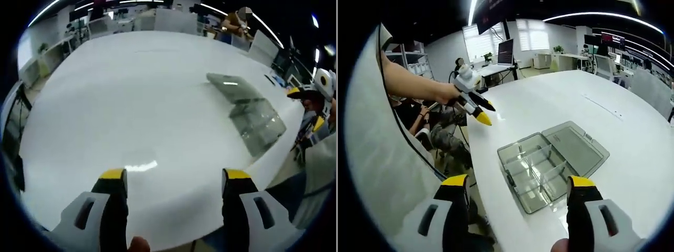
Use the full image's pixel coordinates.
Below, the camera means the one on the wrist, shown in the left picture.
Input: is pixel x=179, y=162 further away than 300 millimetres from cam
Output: no
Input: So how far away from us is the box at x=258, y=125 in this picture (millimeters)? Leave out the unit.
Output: 237
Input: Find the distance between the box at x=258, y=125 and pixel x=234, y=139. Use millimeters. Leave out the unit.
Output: 114
